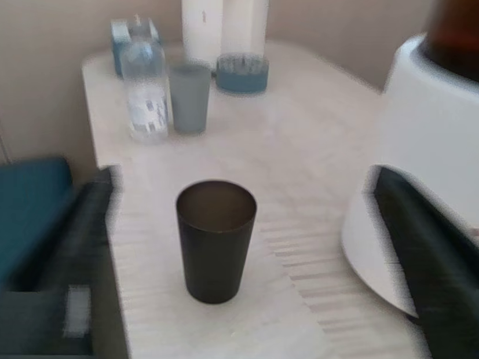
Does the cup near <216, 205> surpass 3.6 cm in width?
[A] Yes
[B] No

A

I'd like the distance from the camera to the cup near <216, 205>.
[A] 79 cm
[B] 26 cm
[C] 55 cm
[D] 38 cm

D

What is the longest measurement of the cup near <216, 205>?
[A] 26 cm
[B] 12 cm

B

